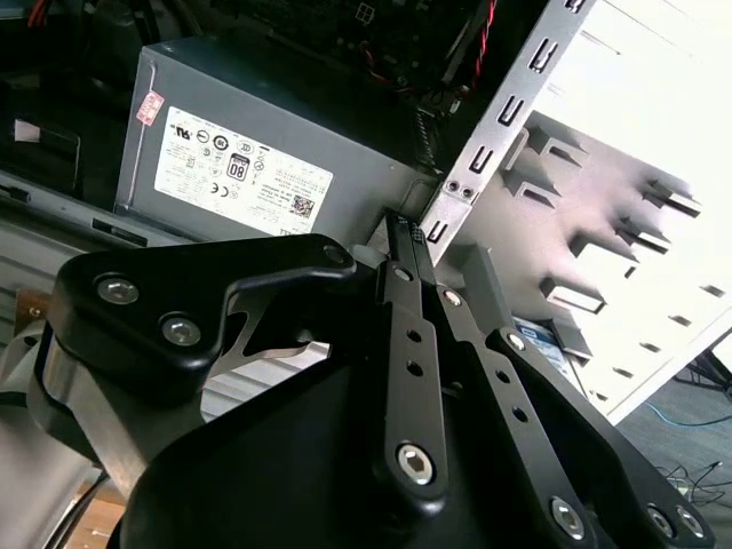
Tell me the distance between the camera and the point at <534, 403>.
10.3 cm.

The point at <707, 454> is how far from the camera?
173.6 cm.

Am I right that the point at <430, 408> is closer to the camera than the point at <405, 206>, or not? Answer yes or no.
Yes.

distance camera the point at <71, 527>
44.5 cm.

